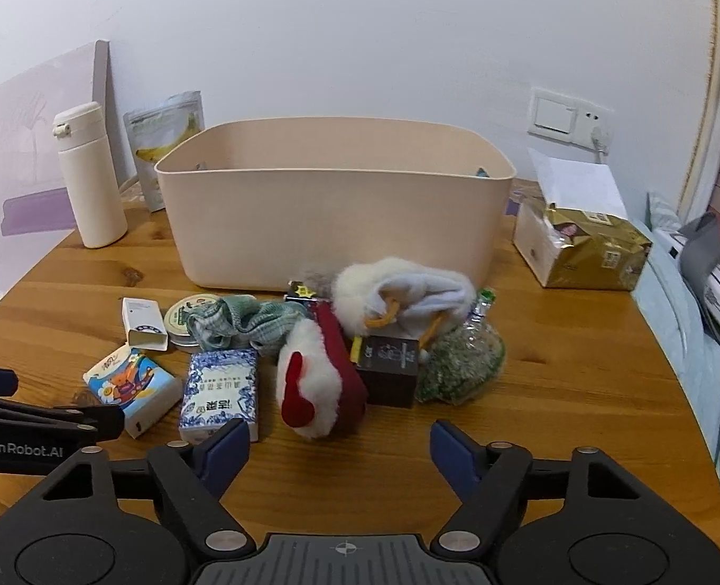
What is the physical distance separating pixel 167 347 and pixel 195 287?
8.2 cm

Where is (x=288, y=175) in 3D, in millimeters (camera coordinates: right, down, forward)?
(-48, -80, 258)

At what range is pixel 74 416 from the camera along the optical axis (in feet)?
0.451

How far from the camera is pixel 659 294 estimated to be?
38.2cm

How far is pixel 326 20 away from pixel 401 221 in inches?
19.10

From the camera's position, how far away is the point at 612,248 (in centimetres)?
33.9

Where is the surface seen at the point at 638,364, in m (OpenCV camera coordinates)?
(0.248, 0.056, 0.284)

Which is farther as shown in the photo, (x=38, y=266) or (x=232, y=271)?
(x=38, y=266)

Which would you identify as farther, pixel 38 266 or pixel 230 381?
pixel 38 266

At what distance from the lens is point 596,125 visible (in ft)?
1.908

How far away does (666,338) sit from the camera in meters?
0.348

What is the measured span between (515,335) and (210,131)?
371mm

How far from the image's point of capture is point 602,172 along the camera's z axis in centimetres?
40.2

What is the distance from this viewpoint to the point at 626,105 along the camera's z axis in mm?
550

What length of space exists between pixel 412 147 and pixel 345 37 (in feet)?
0.964

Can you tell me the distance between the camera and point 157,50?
565mm

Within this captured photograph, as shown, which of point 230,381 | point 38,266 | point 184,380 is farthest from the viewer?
point 38,266

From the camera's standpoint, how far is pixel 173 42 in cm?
55.8

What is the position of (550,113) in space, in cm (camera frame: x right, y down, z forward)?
(33.2, -32.1, 58.7)

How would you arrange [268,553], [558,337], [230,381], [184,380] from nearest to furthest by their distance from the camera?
[268,553], [230,381], [184,380], [558,337]

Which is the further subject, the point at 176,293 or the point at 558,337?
the point at 176,293

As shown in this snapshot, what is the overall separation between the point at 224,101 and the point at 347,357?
610 millimetres

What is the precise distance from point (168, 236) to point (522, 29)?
0.629m
